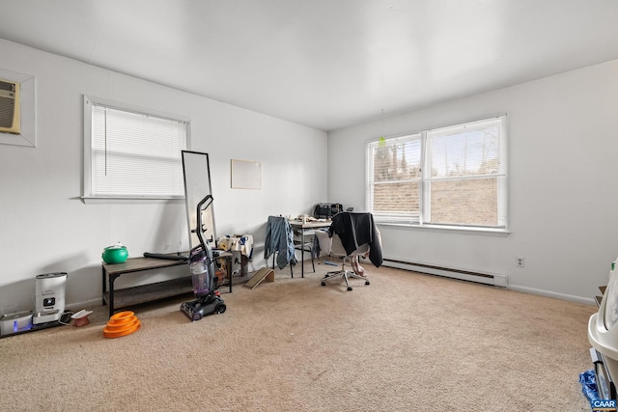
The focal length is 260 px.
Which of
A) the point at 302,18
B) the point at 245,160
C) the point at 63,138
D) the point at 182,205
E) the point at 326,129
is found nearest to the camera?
the point at 302,18

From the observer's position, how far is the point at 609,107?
274 centimetres

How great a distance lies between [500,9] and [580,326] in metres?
2.81

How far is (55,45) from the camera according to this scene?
247cm

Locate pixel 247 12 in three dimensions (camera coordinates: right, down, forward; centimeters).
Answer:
(-49, -154, 203)

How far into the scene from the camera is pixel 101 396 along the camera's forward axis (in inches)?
59.9

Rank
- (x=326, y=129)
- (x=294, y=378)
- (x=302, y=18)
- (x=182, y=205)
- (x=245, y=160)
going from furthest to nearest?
(x=326, y=129) → (x=245, y=160) → (x=182, y=205) → (x=302, y=18) → (x=294, y=378)

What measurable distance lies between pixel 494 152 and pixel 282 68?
3.04 metres

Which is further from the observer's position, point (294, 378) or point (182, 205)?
point (182, 205)

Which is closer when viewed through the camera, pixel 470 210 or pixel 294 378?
pixel 294 378

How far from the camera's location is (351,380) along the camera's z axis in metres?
1.64

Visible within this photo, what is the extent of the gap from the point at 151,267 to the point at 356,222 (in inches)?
94.5

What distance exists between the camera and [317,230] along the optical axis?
4.09 meters

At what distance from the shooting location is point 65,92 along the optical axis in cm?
267

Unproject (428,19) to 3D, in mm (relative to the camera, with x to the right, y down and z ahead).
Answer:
(979, -1530, 2105)

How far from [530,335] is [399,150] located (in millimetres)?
3137

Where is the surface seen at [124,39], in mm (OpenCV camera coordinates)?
(-1702, -1537, 2359)

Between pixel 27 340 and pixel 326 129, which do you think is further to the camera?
pixel 326 129

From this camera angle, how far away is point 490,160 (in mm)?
3553

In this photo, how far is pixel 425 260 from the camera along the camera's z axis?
4.12 m

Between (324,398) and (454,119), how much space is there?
13.0ft

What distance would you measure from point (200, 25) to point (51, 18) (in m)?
1.19

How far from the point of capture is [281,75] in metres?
3.07
